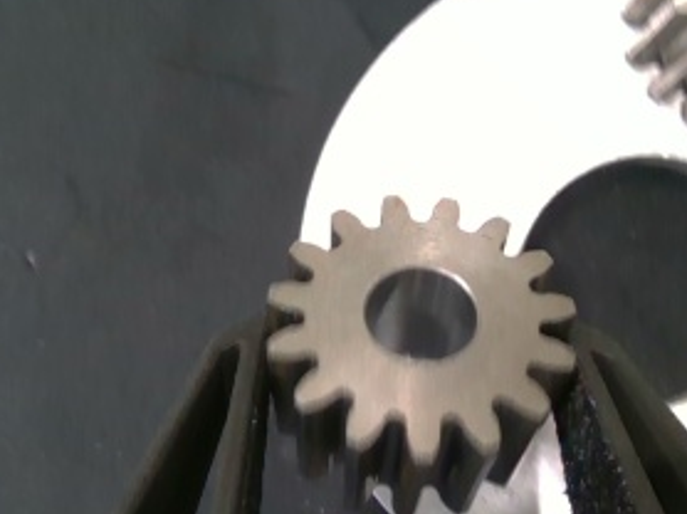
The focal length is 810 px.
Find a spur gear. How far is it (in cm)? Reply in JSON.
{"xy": [421, 364], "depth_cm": 10.5}
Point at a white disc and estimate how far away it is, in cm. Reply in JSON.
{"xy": [497, 105], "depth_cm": 16.0}
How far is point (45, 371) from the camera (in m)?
0.174
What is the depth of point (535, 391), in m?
0.104
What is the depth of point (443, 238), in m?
0.119
